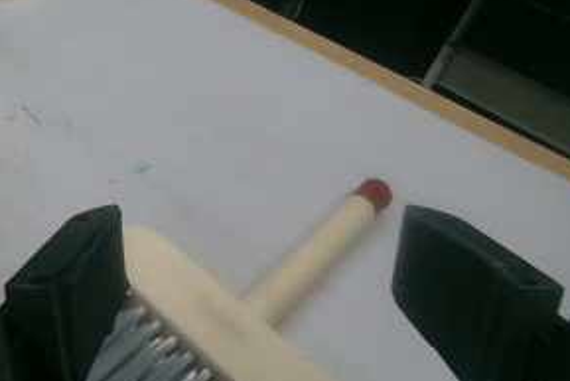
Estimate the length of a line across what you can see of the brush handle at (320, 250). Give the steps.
Actual size ≈ 2.1 cm
Edge pixels: (308, 237), (334, 264)
Apparent size = sqrt((334 - 308)^2 + (264 - 237)^2) = 37 px
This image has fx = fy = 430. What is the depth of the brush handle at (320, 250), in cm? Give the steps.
Distance from the camera = focal length * actual size / apparent size = 430 * 2.1 / 37 = 24.4 cm
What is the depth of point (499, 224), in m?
0.311
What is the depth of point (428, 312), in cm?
8.8
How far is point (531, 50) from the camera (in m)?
1.337
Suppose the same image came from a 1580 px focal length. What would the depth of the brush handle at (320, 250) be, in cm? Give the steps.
Distance from the camera = focal length * actual size / apparent size = 1580 * 2.1 / 37 = 89.7 cm
